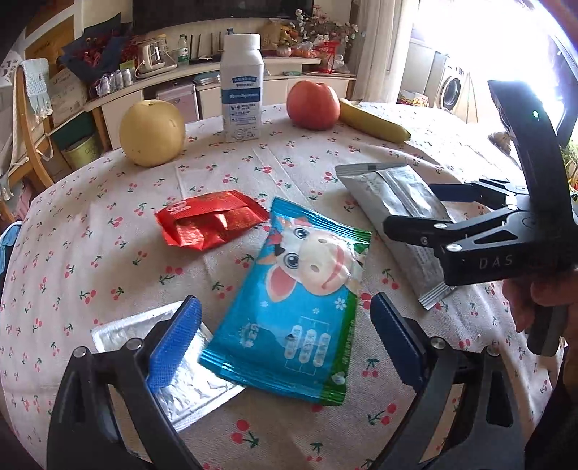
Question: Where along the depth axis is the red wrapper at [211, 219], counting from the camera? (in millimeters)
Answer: 148 millimeters

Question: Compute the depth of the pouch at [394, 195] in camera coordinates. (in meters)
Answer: 0.173 meters

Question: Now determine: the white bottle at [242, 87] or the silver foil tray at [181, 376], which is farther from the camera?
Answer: The white bottle

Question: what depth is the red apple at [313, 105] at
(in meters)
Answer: 0.250 meters

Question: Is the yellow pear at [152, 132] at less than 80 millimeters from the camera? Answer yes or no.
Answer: No

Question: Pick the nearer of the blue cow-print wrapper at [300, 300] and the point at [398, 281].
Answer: The blue cow-print wrapper at [300, 300]

